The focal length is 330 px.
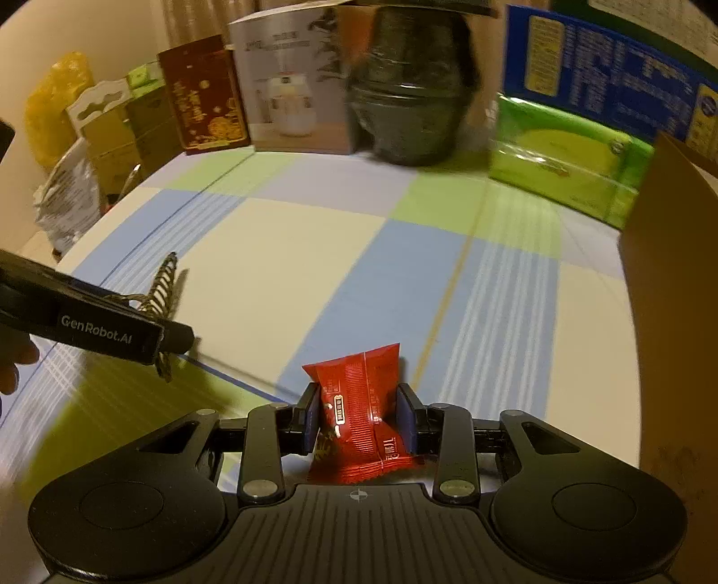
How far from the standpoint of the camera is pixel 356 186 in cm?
31.3

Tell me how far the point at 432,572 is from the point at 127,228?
40.6 centimetres

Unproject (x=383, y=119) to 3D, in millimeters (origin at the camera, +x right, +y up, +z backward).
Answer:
(25, 186, -290)

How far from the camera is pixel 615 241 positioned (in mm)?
246

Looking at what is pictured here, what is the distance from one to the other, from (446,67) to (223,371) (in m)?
0.311

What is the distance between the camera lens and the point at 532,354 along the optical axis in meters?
0.182

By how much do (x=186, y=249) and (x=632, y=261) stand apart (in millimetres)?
384

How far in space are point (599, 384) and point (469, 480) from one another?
16.2cm

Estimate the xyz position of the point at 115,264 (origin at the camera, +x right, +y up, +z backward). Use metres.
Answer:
(-0.240, 0.046, -0.269)

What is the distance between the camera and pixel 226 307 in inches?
8.74

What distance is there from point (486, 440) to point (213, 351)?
170 mm

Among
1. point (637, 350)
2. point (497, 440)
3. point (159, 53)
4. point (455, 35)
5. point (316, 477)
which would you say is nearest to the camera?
point (497, 440)

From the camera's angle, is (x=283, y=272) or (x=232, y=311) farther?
(x=283, y=272)

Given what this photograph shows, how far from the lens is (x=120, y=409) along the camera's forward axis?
0.173m

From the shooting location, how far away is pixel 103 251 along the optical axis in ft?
0.936

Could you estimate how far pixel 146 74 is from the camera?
0.832 metres

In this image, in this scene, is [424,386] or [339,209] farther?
[339,209]

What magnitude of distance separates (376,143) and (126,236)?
0.293 m

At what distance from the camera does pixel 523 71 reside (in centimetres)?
21.4

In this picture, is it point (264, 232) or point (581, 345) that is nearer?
point (581, 345)

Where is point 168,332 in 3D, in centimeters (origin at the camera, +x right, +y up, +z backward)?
(-10.4, -1.2, -16.4)

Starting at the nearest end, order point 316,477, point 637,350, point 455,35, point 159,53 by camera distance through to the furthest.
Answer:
point 316,477 < point 637,350 < point 455,35 < point 159,53

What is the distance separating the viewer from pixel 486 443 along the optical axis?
0.088m
